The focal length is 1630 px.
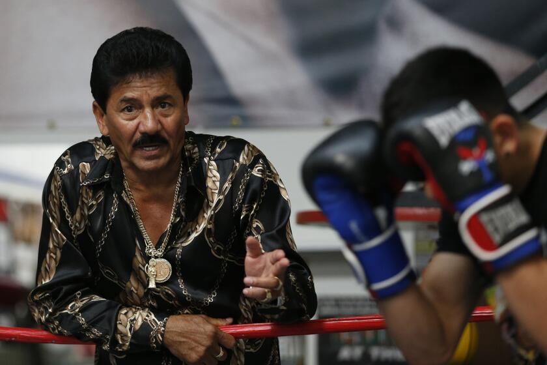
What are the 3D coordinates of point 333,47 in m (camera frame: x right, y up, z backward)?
(0.28, 0.62, -7.55)

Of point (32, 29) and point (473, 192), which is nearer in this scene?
point (473, 192)

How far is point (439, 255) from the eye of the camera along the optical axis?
3.47 metres

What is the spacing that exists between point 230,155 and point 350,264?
1212mm

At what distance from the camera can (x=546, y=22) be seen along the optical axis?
7233mm

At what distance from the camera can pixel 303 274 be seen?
4034mm

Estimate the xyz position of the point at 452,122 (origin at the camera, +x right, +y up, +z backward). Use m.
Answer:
(0.30, 0.10, -2.76)

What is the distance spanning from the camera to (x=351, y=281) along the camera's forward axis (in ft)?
24.4

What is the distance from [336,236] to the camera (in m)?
7.62

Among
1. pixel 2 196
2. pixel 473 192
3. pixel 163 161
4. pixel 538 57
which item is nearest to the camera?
pixel 473 192

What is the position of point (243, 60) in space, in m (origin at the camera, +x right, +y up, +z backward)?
(-0.14, 0.57, -7.69)

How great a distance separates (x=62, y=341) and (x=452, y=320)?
1254mm

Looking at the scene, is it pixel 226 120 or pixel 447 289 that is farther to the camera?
pixel 226 120

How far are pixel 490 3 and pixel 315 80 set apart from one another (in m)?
0.89

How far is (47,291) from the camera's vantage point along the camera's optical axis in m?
4.19

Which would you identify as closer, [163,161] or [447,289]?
[447,289]

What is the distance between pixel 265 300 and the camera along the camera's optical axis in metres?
3.81

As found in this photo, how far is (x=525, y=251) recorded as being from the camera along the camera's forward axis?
274cm

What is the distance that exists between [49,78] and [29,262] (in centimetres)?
194

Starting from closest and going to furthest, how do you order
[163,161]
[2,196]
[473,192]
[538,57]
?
[473,192]
[163,161]
[538,57]
[2,196]

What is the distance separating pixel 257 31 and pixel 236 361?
362 centimetres

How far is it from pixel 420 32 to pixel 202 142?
10.4ft

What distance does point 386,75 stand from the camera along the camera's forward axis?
7.43 metres
